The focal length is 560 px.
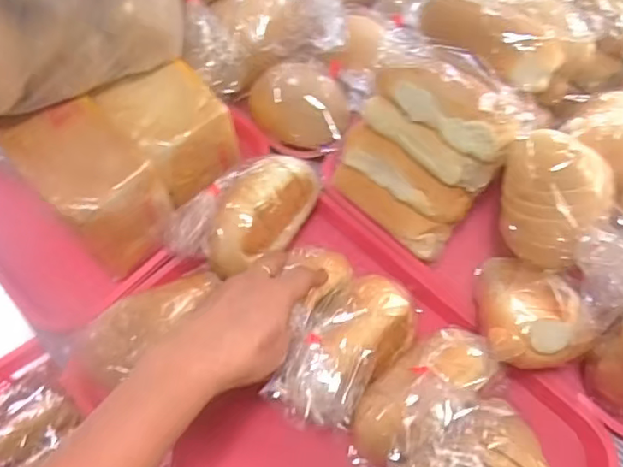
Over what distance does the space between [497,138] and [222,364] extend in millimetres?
291

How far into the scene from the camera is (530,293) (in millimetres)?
426

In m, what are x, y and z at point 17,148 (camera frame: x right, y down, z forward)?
(-0.278, -0.081, 0.527)

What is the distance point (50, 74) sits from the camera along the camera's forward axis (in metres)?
0.490

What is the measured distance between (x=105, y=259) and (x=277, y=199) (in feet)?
0.549

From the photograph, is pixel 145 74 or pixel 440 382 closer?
pixel 440 382

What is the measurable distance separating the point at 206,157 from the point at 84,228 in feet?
0.432

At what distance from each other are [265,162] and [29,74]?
0.216 meters

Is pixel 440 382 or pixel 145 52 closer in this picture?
pixel 440 382

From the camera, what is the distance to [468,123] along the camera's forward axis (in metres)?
0.465

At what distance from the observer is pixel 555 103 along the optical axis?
0.527 m

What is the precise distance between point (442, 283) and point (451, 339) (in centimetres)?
10.0

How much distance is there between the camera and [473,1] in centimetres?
48.8

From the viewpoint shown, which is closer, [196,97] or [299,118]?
[196,97]

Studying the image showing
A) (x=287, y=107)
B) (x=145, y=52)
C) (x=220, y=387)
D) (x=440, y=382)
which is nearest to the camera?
(x=220, y=387)

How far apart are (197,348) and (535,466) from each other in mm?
251

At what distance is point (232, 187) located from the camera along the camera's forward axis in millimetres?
517

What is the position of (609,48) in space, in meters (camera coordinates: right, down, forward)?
(0.273, -0.170, 0.510)

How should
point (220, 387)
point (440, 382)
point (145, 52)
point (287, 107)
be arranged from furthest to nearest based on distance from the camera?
point (287, 107) → point (145, 52) → point (440, 382) → point (220, 387)

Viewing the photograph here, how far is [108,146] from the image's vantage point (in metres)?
0.495

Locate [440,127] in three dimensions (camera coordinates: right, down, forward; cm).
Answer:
(11.1, -9.2, 47.8)

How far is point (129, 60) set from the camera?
0.518 metres

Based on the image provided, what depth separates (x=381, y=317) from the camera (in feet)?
1.459
